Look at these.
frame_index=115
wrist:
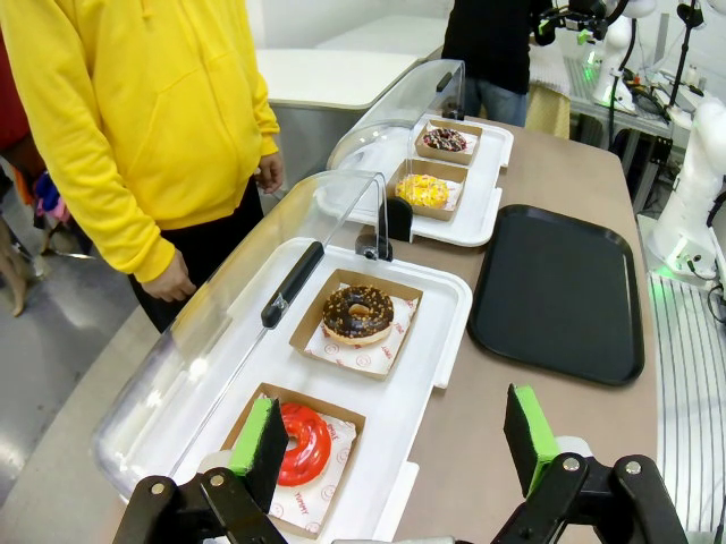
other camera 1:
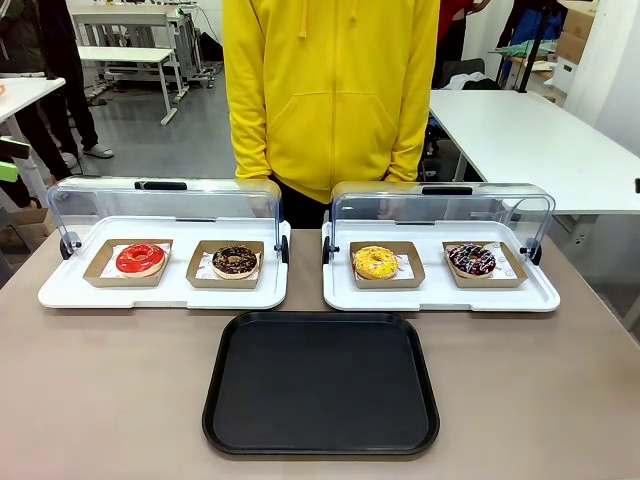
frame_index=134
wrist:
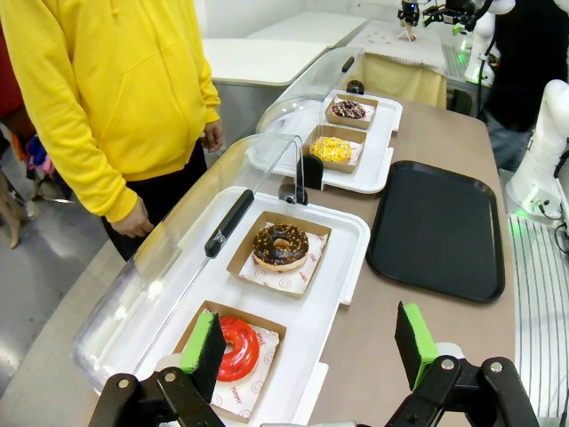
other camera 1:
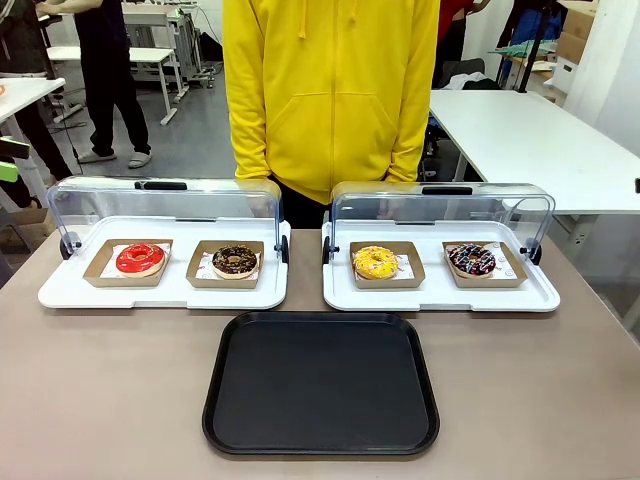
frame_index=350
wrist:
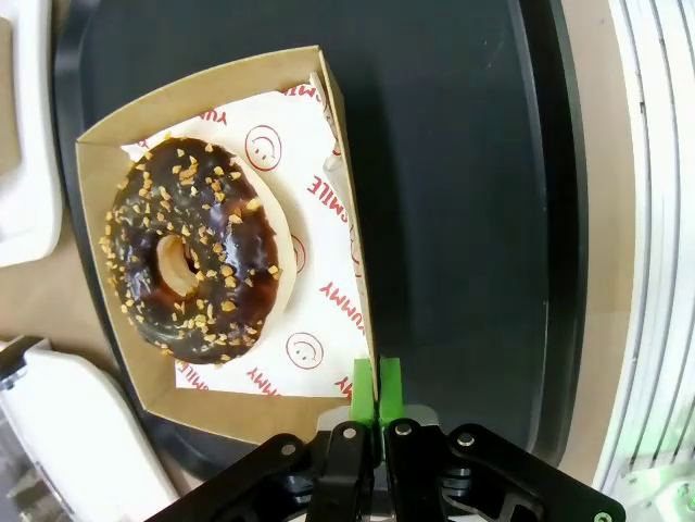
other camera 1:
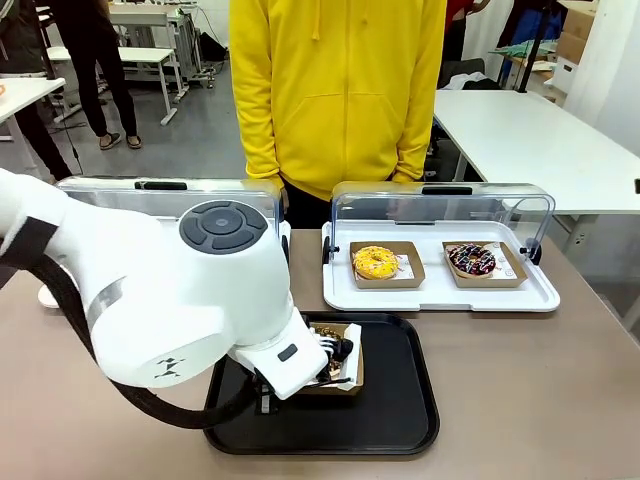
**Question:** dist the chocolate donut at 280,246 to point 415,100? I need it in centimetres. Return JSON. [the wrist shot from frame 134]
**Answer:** {"answer_cm": 112.9}

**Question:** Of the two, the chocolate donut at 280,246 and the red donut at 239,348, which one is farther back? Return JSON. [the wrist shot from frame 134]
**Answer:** {"answer": "chocolate donut"}

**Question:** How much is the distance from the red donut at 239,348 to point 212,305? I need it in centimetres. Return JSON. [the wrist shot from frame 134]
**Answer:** {"answer_cm": 8.3}

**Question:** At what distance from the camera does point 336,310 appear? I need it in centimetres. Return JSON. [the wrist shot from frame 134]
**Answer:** {"answer_cm": 45.3}

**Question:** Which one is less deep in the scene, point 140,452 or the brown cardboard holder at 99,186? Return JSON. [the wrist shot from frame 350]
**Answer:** {"answer": "brown cardboard holder at 99,186"}

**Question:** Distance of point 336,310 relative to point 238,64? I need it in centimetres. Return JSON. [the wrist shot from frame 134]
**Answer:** {"answer_cm": 115.5}

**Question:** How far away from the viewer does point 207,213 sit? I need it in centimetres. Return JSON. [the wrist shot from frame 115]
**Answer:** {"answer_cm": 74.1}

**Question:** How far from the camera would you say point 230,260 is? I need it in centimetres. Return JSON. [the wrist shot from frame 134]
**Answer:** {"answer_cm": 50.4}

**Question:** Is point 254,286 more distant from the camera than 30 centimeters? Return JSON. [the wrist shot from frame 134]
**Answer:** {"answer": true}

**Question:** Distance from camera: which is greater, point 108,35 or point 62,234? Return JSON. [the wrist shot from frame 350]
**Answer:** {"answer": "point 62,234"}

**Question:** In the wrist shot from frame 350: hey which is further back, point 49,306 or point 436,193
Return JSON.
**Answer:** {"answer": "point 49,306"}

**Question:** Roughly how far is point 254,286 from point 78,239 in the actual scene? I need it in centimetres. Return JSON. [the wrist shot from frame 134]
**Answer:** {"answer_cm": 178.4}

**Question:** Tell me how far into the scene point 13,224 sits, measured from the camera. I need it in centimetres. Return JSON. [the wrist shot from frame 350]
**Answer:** {"answer_cm": 22.4}

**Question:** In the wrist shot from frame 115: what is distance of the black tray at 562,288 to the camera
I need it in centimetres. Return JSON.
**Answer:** {"answer_cm": 58.5}

